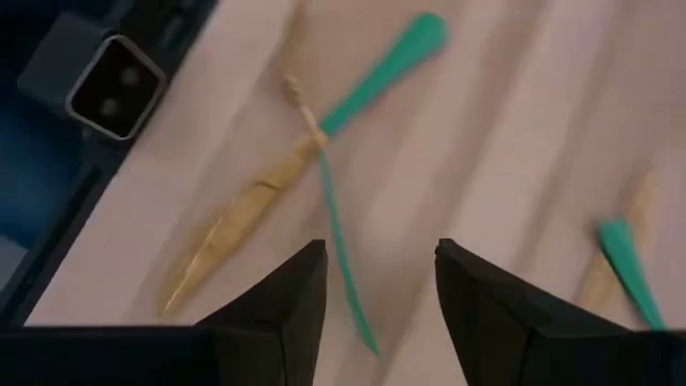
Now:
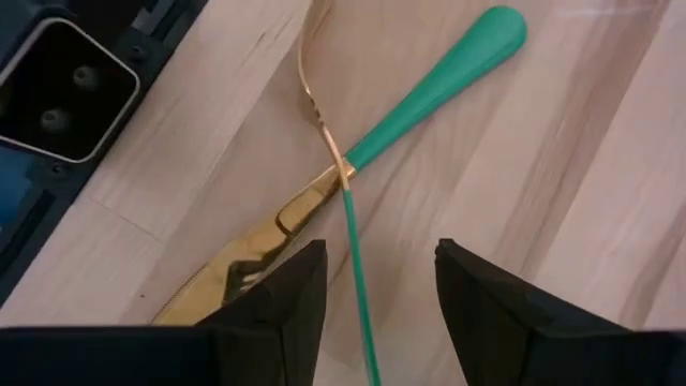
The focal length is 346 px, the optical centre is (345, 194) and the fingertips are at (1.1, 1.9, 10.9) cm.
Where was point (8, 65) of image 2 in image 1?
[83, 73]
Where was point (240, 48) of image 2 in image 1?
[236, 53]
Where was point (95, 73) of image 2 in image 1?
[137, 73]
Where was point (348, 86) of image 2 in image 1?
[319, 75]
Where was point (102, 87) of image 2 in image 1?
[141, 82]
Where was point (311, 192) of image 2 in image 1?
[295, 156]
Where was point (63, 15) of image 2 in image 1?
[120, 32]
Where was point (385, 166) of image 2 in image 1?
[350, 135]
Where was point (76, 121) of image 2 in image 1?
[123, 108]
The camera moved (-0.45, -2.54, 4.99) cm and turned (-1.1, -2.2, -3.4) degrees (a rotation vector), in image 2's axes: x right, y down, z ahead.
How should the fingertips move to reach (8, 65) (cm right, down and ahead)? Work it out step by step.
Same point in image 1: (83, 73)
Lens distortion: small
Without the rotation = (83, 73) rotated by (1.1, 2.2, 3.4) degrees = (109, 54)
Shift in x = 109 − 8 = 101 px
Pixels from centre = 109 − 345 = -236 px
Depth = (focal length × move right − pixels from centre × move ahead) ÷ shift = (346 × (-0.45) − (-236) × 4.99) ÷ 101 = (-155.7 − (-1177.64)) ÷ 101 = 1021.94 ÷ 101 = 10.1 cm
Right of the camera = (x − centre x) × depth ÷ focal length = (8 − 345) × 10.1 ÷ 346 = -9.8 cm
Down from the camera = (y − centre y) × depth ÷ focal length = (65 − 194) × 10.1 ÷ 346 = -3.8 cm
Offset = (right, down, depth) − fingertips = (-9.8, -3.8, 10.1) − (1.1, 1.9, 10.9) = (-10.9, -5.7, -0.8) cm
Between the fingers? no
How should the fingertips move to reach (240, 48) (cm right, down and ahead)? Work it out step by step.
Same point in image 1: (236, 53)
Lens distortion: small
Without the rotation = (236, 53) rotated by (1.1, 2.2, 3.4) degrees = (258, 41)
Shift in x = 258 − 240 = 18 px
Pixels from centre = 258 − 345 = -87 px
Depth = (focal length × move right − pixels from centre × move ahead) ÷ shift = (346 × (-0.45) − (-87) × 4.99) ÷ 18 = (-155.7 − (-434.13)) ÷ 18 = 278.43 ÷ 18 = 15.5 cm
Right of the camera = (x − centre x) × depth ÷ focal length = (240 − 345) × 15.5 ÷ 346 = -4.7 cm
Down from the camera = (y − centre y) × depth ÷ focal length = (48 − 194) × 15.5 ÷ 346 = -6.5 cm
Offset = (right, down, depth) − fingertips = (-4.7, -6.5, 15.5) − (1.1, 1.9, 10.9) = (-5.8, -8.4, 4.6) cm
Between the fingers? no
